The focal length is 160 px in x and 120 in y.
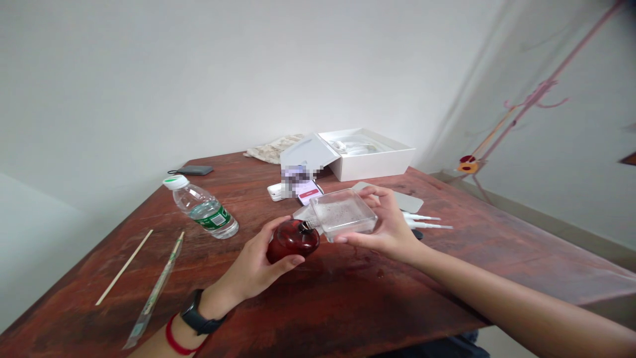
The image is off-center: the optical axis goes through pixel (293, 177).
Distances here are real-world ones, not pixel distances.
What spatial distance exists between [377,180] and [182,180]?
1.711 ft

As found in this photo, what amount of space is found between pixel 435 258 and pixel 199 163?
38.27 inches

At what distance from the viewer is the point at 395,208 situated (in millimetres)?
206

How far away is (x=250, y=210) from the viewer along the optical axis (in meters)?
0.451

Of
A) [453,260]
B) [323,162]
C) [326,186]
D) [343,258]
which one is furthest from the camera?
[326,186]

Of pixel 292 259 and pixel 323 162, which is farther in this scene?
pixel 323 162

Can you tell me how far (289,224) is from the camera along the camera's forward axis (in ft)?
0.802

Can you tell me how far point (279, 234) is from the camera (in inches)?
9.02

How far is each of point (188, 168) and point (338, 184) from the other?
0.682 meters

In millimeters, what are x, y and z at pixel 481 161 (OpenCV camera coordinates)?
(1186, -138, 981)

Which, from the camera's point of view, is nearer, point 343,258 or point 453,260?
point 453,260

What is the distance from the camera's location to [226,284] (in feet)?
0.706

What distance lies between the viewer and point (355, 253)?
30.3cm

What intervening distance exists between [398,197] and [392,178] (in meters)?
0.149

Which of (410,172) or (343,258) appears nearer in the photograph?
(343,258)

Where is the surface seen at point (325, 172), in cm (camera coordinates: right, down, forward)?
(11.5, -2.9, 56.2)

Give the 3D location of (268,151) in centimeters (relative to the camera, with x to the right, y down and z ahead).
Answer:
(-12.4, -17.5, 75.6)

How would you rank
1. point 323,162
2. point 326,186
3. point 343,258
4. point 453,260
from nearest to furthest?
point 453,260, point 343,258, point 323,162, point 326,186

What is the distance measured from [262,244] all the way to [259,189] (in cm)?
33.1

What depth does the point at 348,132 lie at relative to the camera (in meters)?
0.703

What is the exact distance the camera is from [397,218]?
0.201 m

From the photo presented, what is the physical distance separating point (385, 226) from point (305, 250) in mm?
122

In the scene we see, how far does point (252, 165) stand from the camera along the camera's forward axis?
739mm
